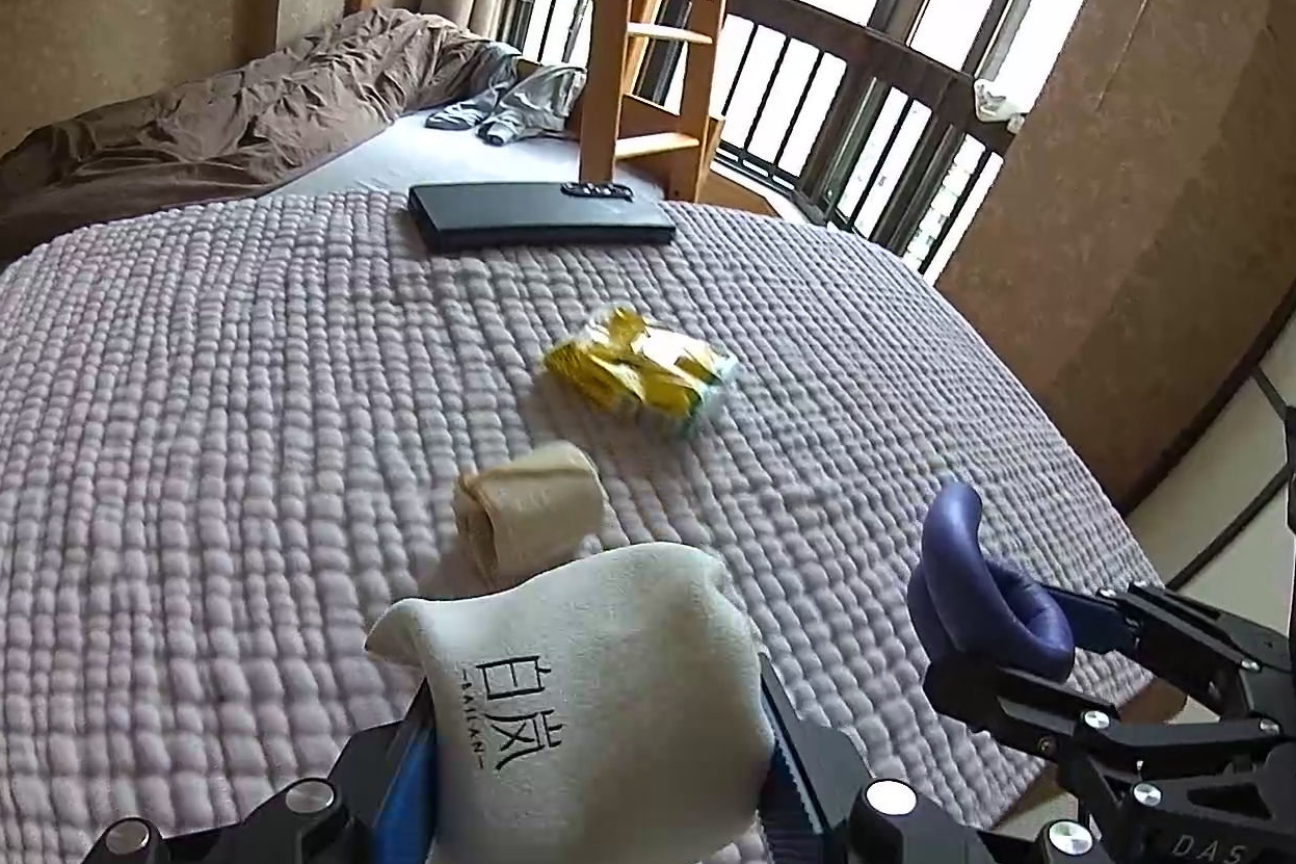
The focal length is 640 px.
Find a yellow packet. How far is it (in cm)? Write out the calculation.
Position in the image: (627, 364)
Edge pixels: (570, 337), (717, 404)
Span in the image = √((717 − 570)² + (404 − 337)²) = 162 px
Real span ≈ 6.8 cm
Distance from the camera = focal length × real span / span in the image = 640 × 6.8 / 162 = 26.9 cm
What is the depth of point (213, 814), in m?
0.139
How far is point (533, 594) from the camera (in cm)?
11.3
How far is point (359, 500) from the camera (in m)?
0.213
